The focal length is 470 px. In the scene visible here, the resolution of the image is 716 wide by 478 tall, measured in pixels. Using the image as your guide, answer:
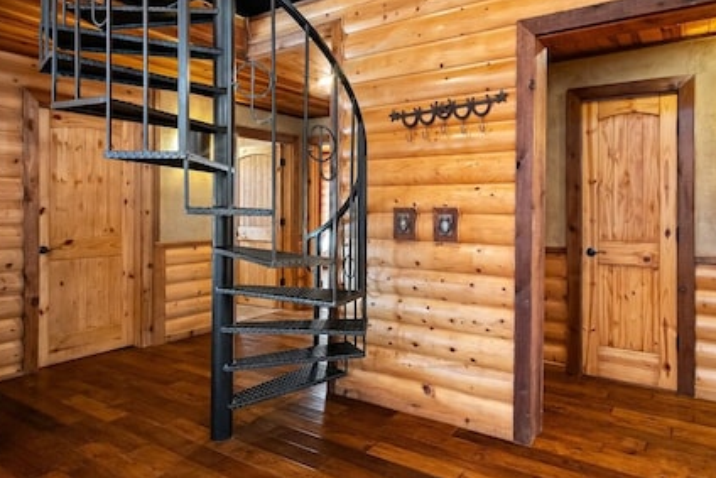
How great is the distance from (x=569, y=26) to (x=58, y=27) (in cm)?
251

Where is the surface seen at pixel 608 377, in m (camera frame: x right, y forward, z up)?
(1.87, 3.38, -1.02)

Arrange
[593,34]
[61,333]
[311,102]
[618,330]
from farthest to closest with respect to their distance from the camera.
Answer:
[311,102]
[61,333]
[618,330]
[593,34]

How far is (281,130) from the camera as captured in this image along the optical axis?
5.75 m

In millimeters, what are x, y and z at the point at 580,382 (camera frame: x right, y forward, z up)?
(1624, 3330, -1038)

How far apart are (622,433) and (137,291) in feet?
13.2

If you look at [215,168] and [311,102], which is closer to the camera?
[215,168]

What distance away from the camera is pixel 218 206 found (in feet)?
8.16

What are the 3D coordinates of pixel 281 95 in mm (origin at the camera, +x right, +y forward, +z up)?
(-798, 5120, 1552)

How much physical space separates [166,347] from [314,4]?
3.22 m

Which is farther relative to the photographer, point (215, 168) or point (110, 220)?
point (110, 220)

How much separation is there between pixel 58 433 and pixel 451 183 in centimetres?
256

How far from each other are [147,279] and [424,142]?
10.1ft

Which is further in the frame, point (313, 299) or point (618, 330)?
point (618, 330)

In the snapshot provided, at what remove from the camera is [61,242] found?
4167 millimetres

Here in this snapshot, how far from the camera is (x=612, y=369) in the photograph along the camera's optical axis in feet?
11.0

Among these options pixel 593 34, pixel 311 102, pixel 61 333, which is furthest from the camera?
pixel 311 102

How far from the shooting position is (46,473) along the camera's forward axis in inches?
93.9

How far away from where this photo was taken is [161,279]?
4.61m

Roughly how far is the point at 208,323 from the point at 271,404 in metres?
2.15

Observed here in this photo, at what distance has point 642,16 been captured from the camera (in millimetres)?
2004

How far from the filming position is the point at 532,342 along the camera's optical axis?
7.90ft

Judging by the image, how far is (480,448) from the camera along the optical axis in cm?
242
